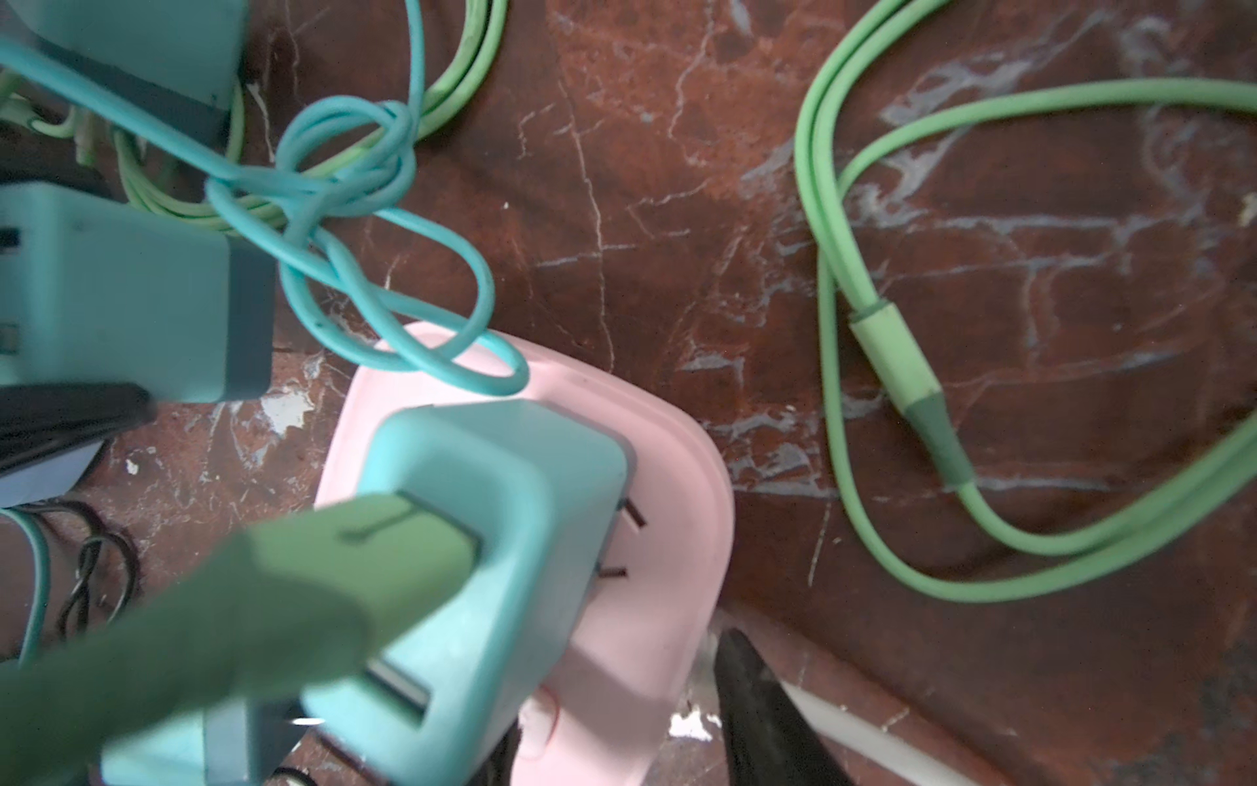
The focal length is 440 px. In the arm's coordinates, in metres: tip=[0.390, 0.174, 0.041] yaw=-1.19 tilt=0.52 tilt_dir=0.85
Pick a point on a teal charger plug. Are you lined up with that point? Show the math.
Teal charger plug: pixel (137, 299)
Spot straight below the gripper: (607, 647)
Gap right in the picture ≈ -0.098 m
Gap up in the picture ≈ 0.072 m
Picture right, in the arm's axes = (cos(yaw), sin(yaw)) = (cos(-1.19), sin(-1.19)) = (0.372, -0.928)
Picture up, in the arm's axes = (-sin(yaw), cos(yaw)) = (0.928, 0.372)
Move = gap right * picture right + gap up * picture up = -0.098 * (0.372, -0.928) + 0.072 * (0.928, 0.372) = (0.030, 0.118) m
Target = tip + move = (0.390, 0.174) + (0.030, 0.118) = (0.420, 0.292) m
Length of the move = sqrt(0.030^2 + 0.118^2) = 0.122 m
Lined up (within 0.02 m)? 0.122 >= 0.02, so no
